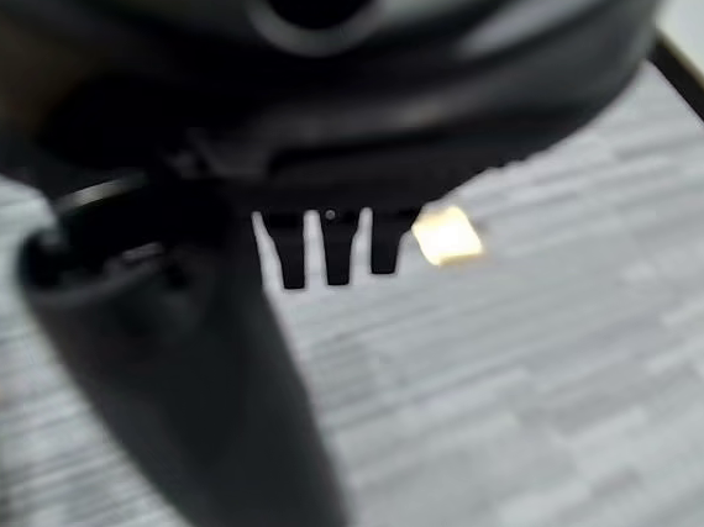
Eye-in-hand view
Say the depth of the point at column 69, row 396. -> 51.1 cm
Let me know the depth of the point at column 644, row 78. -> 83.7 cm
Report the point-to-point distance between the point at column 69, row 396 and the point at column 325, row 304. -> 39.0 cm
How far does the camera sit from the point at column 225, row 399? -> 6.2 cm
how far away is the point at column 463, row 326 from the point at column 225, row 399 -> 58.6 cm
